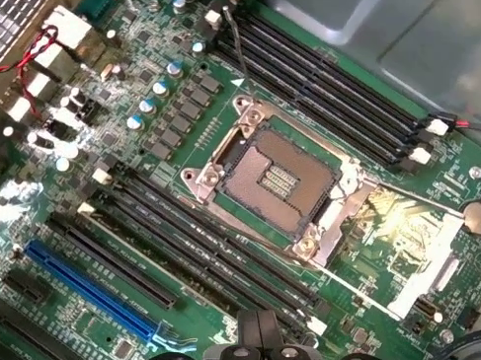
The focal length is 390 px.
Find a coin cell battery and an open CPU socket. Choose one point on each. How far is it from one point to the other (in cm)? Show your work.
Coin cell battery: at (479, 218), depth ≈ 23.3 cm
Open CPU socket: at (272, 175), depth ≈ 23.9 cm
Gap across the image ≈ 12.8 cm
Depth gap = 23.9 - 23.3 = 0.6 cm
Total distance = √(gap across the image² + depth gap²) = √(12.8² + 0.6²) = 12.8 cm
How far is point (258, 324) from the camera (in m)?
0.133
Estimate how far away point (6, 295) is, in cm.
23.1
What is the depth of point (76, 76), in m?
0.245
